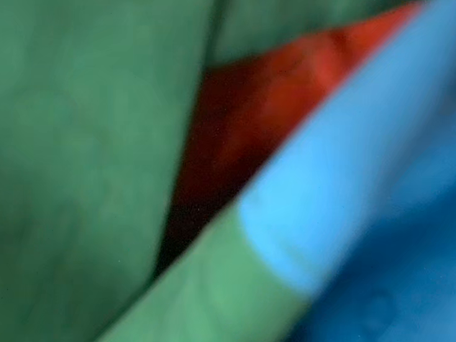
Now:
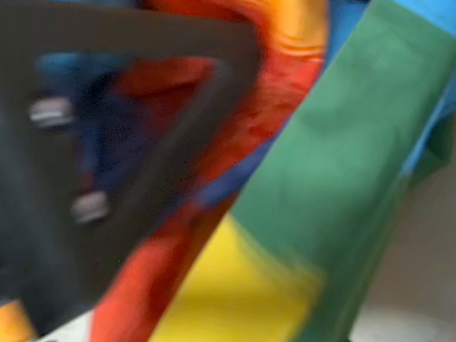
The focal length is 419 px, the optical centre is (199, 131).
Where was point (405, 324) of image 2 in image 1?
out of view
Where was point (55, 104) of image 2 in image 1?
moved
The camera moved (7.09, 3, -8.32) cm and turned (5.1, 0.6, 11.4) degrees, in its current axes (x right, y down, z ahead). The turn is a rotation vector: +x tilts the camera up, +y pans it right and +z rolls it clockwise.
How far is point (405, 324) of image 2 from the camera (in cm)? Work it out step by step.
Same point in image 1: out of view, so can't triangulate
Depth by eye ≈ 12.4 cm
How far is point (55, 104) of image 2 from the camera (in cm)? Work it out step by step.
Same point in image 1: it moved, so can't triangulate
Depth by eye ≈ 8.9 cm
